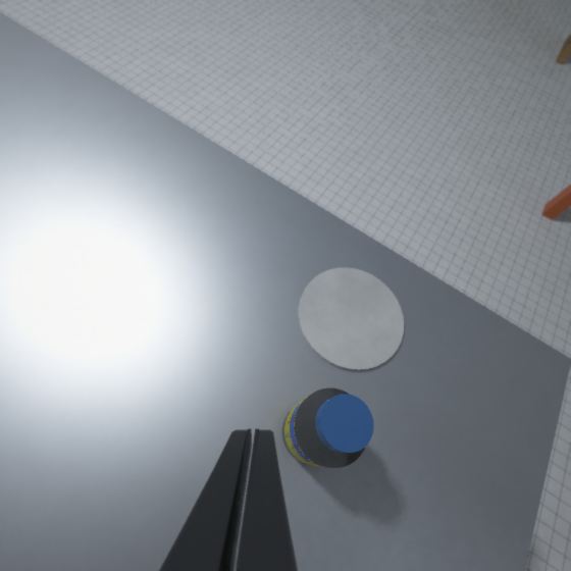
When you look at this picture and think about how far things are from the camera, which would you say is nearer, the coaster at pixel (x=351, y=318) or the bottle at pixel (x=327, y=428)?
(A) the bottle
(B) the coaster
A

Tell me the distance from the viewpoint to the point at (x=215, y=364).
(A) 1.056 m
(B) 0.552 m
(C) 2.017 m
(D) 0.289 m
D

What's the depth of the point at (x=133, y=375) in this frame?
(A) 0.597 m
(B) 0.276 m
B

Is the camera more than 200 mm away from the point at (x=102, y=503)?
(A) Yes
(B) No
A

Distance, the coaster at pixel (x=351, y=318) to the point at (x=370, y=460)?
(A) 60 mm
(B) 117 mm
B

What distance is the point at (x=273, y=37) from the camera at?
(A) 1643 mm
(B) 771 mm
A

